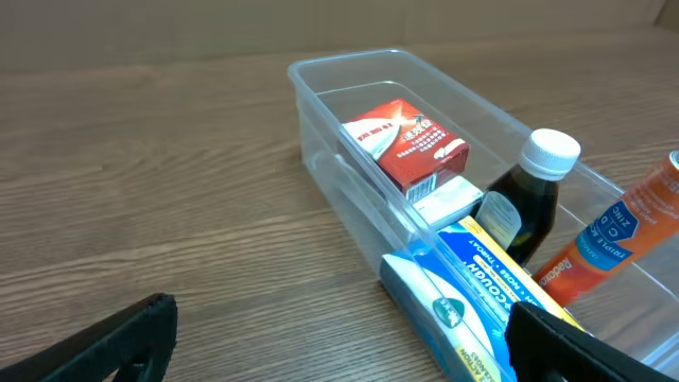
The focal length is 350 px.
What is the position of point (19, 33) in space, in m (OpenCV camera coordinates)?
(-0.429, -0.212, 0.456)

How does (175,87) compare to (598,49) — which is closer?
(175,87)

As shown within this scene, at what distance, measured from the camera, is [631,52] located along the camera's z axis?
0.668 meters

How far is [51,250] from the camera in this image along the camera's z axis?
26.9cm

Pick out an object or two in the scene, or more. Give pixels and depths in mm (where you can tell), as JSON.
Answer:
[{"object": "container", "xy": [317, 96]}, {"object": "red box", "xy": [408, 143], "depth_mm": 273}]

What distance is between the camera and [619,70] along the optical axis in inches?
23.55

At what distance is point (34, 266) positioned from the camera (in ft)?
0.845

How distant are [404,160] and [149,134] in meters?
0.296

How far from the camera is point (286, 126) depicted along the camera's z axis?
0.413 meters

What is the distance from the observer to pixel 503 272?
226mm

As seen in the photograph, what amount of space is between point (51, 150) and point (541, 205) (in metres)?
0.457

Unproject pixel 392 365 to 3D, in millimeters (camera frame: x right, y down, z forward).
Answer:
(32, 112, 221)

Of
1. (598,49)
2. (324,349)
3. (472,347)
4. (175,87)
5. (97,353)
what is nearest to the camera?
(97,353)

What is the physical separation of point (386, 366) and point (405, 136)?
169 mm

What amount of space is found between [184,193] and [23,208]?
0.133m

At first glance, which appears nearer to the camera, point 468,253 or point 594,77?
point 468,253

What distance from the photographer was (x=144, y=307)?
0.271ft

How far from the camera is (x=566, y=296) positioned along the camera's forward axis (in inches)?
8.64
